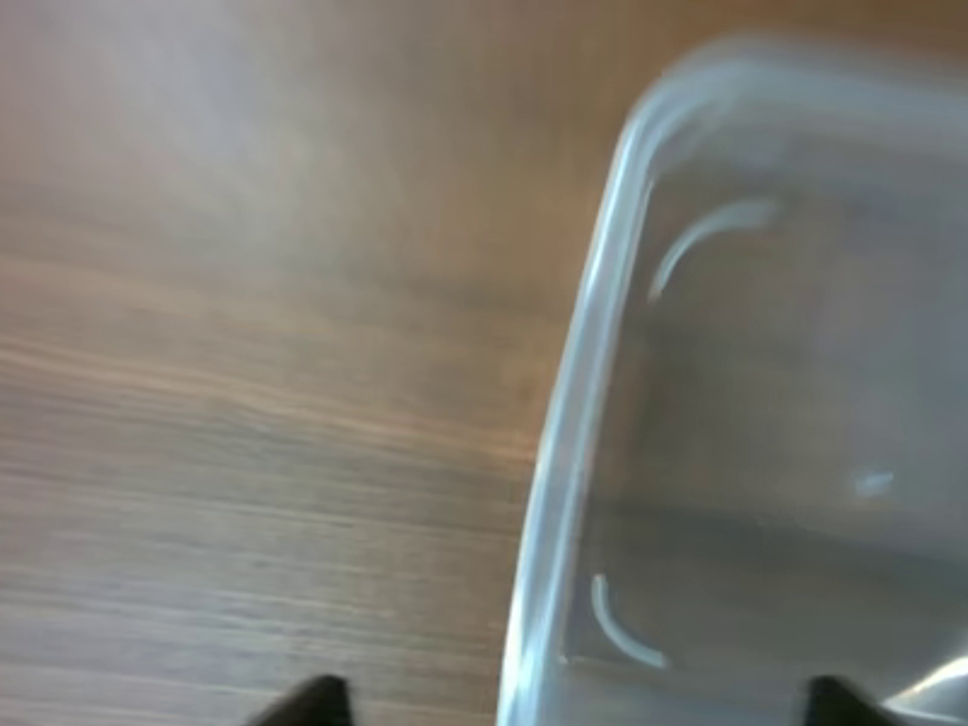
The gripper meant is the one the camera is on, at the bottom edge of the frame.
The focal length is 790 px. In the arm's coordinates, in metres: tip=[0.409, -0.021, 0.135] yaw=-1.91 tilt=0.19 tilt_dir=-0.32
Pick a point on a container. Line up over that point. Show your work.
Container: at (947, 466)
Going straight down, the gripper lands at: (585, 424)
Offset right in the picture ≈ 0.110 m
Offset up in the picture ≈ -0.012 m
Picture right, in the arm's axes = (cos(yaw), sin(yaw)) = (cos(-1.91), sin(-1.91)) = (-0.333, -0.943)
Picture up, in the arm's axes = (-sin(yaw), cos(yaw)) = (0.943, -0.333)
Move = offset right × picture right + offset up × picture up = 0.110 × (-0.333, -0.943) + (-0.012) × (0.943, -0.333) = (-0.048, -0.100) m
Target = tip + move = (0.409, -0.021) + (-0.048, -0.100) = (0.361, -0.121) m
Length of the move = √((-0.048)² + (-0.100)²) = 0.111 m
Already lined up (within 0.02 m)? 0.111 ≥ 0.02, so no
